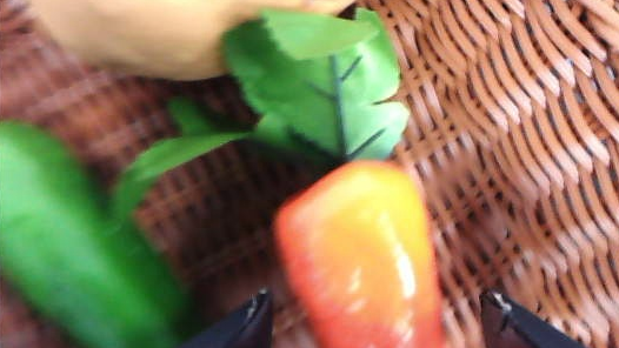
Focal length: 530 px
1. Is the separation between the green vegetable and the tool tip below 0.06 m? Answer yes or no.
no
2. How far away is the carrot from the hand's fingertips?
0.011 m
